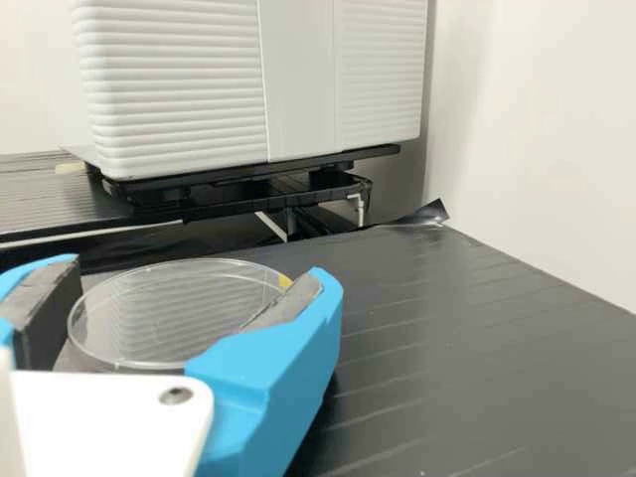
How far does the camera sit from pixel 272,51?

approximately 35.4 centimeters

Which is farther away in this picture, pixel 176,103 or pixel 487,137?

pixel 487,137

What distance is there between pixel 272,51 and pixel 302,71?

approximately 3.0 centimeters

